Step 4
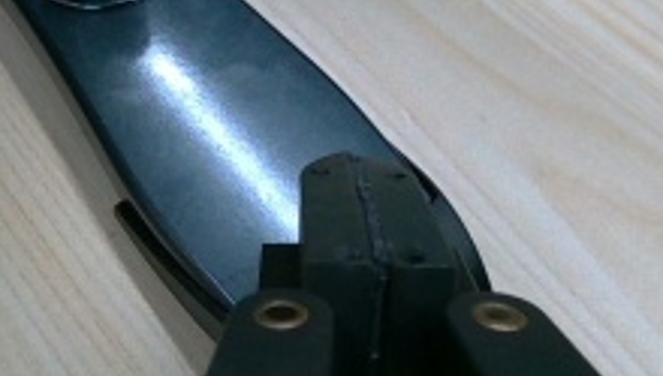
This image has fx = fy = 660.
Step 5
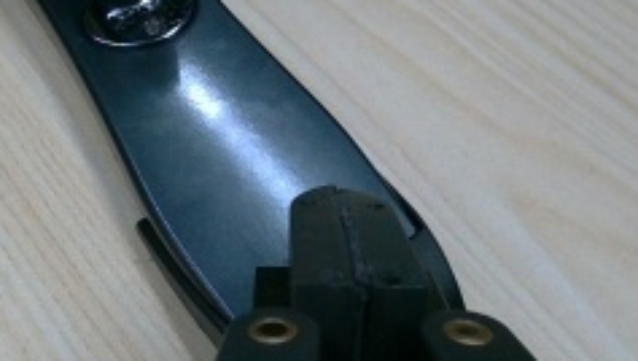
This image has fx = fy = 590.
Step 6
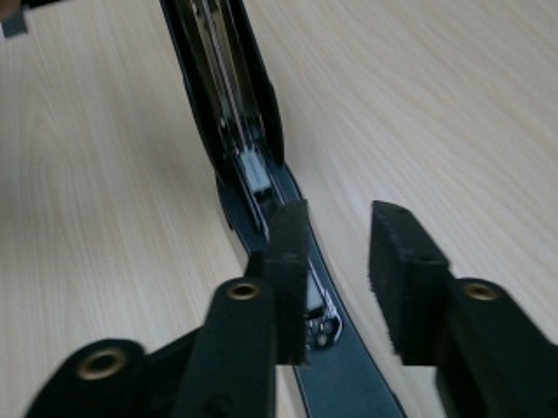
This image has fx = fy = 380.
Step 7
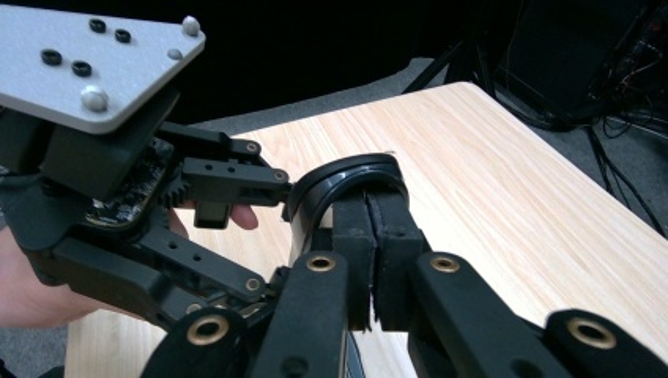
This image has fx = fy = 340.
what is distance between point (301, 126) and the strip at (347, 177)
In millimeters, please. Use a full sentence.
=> distance from point (301, 126) to the strip at (347, 177) is roughly 404 mm
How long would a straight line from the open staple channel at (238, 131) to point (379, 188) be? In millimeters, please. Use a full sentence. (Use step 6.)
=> Measured in 3D, the distance from the open staple channel at (238, 131) to point (379, 188) is 108 mm.
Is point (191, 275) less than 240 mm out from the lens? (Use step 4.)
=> yep
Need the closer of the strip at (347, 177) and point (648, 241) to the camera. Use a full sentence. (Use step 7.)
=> Between the strip at (347, 177) and point (648, 241), the lens is nearest to the strip at (347, 177).
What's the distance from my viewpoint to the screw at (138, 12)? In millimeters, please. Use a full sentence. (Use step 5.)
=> Seen from the camera, the screw at (138, 12) lies at a depth of 147 mm.
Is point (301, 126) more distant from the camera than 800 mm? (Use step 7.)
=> nope
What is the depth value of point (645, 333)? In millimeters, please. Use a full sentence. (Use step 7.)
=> The photo places point (645, 333) at a depth of 313 mm.
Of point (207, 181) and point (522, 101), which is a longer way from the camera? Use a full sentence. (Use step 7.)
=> Looking at point (207, 181) and point (522, 101), the one further back is point (522, 101).
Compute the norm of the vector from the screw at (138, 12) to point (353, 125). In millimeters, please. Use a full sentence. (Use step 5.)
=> The straight-line distance between the screw at (138, 12) and point (353, 125) is 62 mm.
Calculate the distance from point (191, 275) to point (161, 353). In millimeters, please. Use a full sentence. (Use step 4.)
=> Between point (191, 275) and point (161, 353), the distance is 26 mm.
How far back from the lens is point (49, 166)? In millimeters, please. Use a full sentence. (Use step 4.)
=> The z-distance from the camera to point (49, 166) is 130 mm.
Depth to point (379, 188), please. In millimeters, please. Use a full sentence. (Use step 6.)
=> Point (379, 188) sits 269 mm from the camera.
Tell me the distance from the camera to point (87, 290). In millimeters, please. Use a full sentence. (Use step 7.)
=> The depth of point (87, 290) is 123 mm.
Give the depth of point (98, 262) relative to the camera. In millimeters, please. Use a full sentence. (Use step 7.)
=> Point (98, 262) sits 114 mm from the camera.
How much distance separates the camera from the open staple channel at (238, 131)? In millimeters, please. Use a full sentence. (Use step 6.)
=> The photo places the open staple channel at (238, 131) at a depth of 234 mm.
